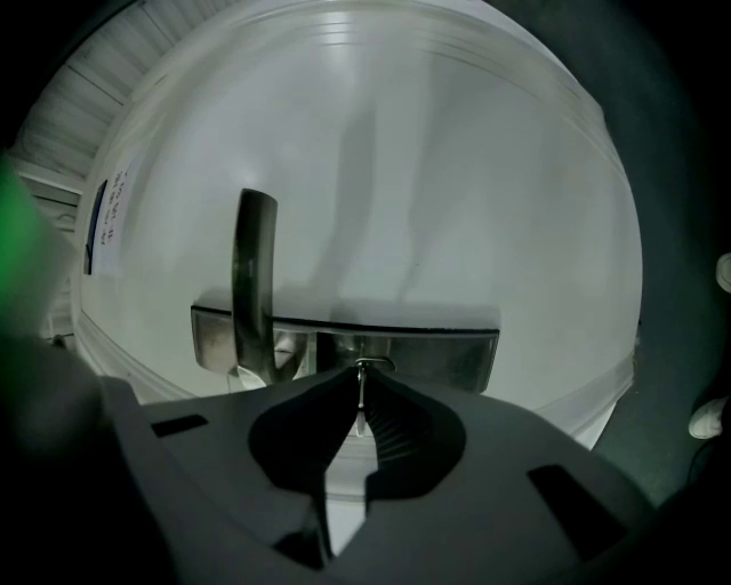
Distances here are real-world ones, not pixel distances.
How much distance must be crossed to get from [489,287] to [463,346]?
0.208ft

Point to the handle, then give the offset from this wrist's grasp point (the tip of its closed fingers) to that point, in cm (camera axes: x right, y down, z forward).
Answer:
(254, 274), offset (-5.4, -6.1, -2.2)

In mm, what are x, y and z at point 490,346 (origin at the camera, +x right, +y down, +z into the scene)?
(123, 57, 145)

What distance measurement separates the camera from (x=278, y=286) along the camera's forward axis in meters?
0.146

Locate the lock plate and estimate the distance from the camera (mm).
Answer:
[440,354], 142 mm

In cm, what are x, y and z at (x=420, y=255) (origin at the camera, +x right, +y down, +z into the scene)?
(4.8, -3.0, 14.5)

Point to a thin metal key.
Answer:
(361,394)

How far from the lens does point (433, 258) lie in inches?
5.73

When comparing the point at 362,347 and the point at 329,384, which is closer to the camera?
the point at 329,384

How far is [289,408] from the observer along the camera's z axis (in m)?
0.051

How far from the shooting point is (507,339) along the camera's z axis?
5.99 inches

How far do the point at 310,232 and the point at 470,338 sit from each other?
17.4 centimetres

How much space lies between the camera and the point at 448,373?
14.4cm

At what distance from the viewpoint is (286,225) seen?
0.143 m

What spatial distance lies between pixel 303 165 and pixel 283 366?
182 millimetres

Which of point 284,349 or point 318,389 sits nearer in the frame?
point 318,389

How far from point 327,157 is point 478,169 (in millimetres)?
154

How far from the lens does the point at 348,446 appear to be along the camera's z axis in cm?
15.3

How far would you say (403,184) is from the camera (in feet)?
0.463
